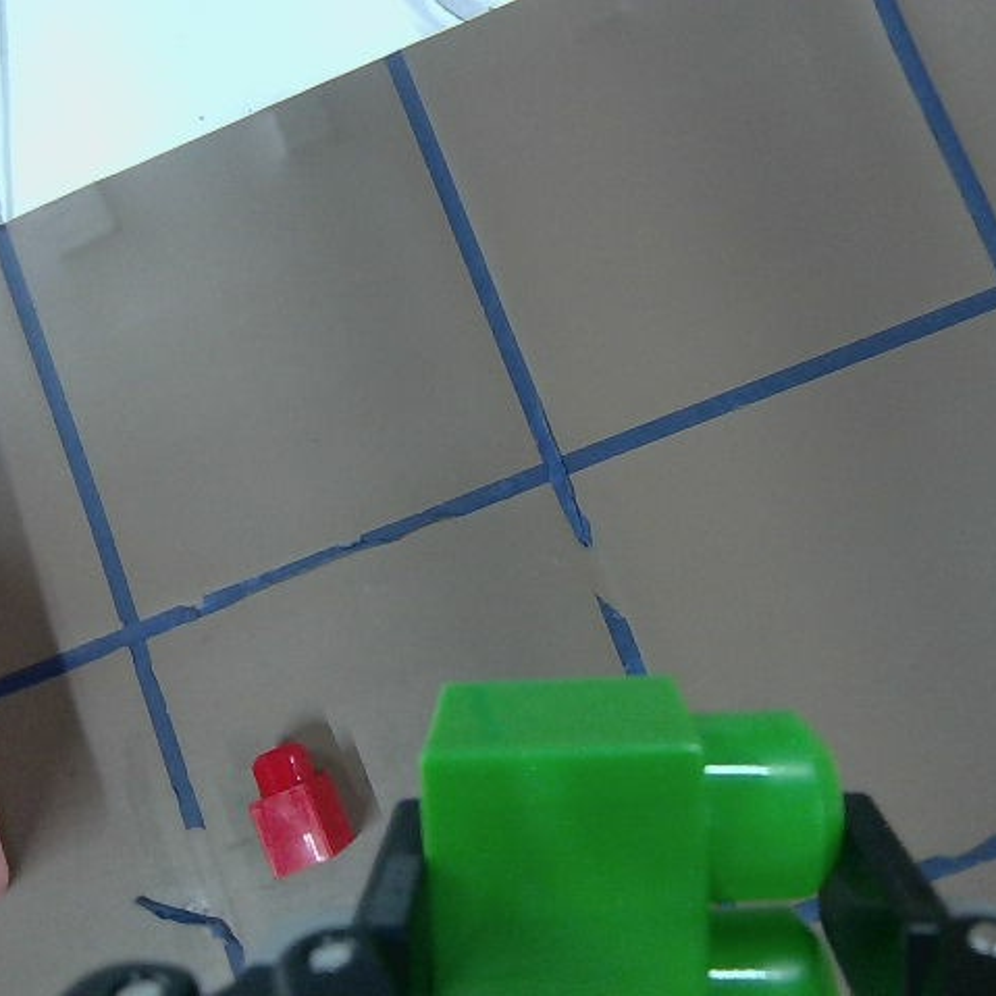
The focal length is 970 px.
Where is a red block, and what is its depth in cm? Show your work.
Pixel: (302, 824)
Opposite edges: (273, 752), (318, 861)
Span in the image = √((318 − 273)² + (861 − 752)²) = 118 px
Actual span ≈ 5.6 cm
Distance from the camera = focal length × actual span ÷ span in the image = 970 × 5.6 ÷ 118 = 46.0 cm
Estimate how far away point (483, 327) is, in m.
0.497
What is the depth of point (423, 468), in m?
0.494
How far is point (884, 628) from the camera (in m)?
0.462
